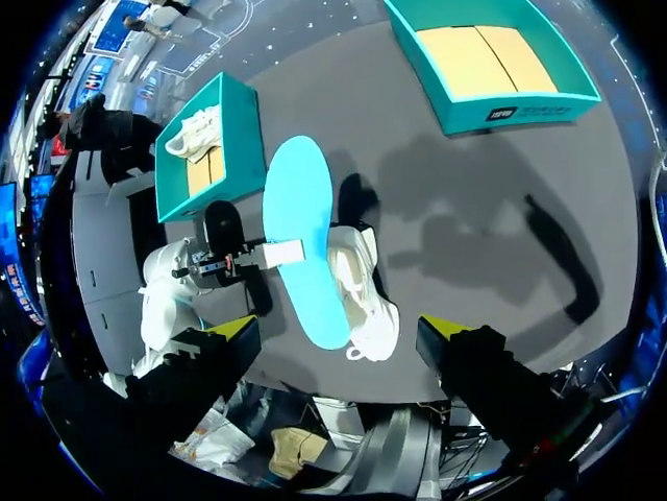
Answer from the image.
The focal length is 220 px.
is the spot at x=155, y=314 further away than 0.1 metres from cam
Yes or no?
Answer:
yes
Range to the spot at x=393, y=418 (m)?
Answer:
0.641 metres
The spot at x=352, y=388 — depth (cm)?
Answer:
49.7 centimetres
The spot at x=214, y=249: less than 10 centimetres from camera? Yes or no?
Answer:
no
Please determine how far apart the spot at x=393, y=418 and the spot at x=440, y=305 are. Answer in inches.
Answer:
24.3 inches
